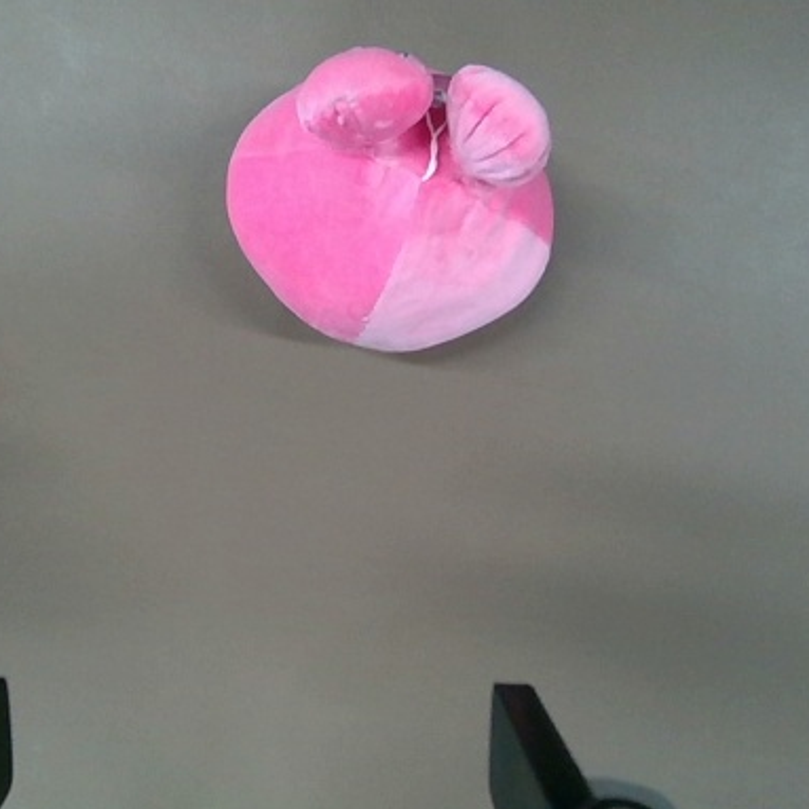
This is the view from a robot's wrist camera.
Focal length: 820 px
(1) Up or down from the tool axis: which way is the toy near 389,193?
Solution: up
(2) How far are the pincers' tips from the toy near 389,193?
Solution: 282 mm
